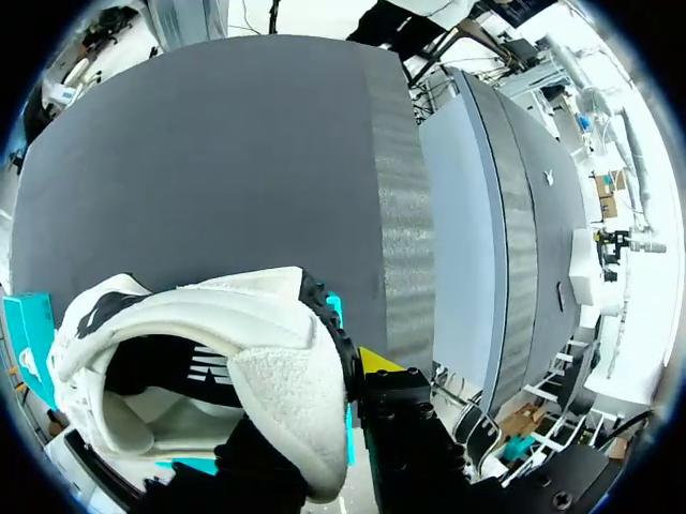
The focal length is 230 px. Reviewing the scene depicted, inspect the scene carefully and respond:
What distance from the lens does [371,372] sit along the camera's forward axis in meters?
0.093

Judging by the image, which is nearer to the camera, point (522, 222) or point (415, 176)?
point (415, 176)

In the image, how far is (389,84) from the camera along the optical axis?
43.0cm

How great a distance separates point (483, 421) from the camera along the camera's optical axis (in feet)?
2.193

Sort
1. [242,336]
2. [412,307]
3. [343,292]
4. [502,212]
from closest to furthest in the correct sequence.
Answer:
1. [242,336]
2. [343,292]
3. [412,307]
4. [502,212]

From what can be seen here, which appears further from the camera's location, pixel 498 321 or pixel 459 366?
pixel 459 366

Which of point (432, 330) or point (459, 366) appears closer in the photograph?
point (432, 330)

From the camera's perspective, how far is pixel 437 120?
73.3cm

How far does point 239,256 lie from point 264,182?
134mm

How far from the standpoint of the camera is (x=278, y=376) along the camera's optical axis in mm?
62

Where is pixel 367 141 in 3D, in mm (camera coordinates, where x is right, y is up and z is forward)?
(53, 245, 412)

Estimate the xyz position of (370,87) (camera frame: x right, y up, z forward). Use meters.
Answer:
(0.069, 0.416, 0.417)

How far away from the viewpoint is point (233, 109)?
33.8cm

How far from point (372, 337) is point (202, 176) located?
43.8 centimetres

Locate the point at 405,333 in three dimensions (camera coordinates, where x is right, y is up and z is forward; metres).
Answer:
(0.133, -0.147, 0.439)

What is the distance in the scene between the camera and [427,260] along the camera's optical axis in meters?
0.454

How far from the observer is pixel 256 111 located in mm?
352

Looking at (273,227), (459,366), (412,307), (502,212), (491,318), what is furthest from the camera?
(459,366)

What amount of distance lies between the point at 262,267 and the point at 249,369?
12.56 inches

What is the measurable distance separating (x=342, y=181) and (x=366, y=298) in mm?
219

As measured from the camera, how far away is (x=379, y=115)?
42.2 cm

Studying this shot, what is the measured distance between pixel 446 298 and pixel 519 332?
335 mm

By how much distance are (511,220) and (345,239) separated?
21.75 inches
